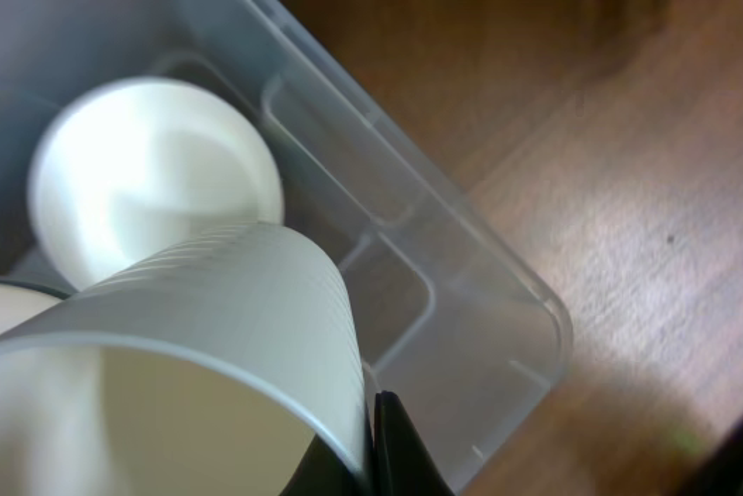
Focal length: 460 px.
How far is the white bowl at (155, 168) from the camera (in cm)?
23.2
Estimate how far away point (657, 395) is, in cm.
37.4
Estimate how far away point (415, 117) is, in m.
0.321
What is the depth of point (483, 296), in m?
0.340
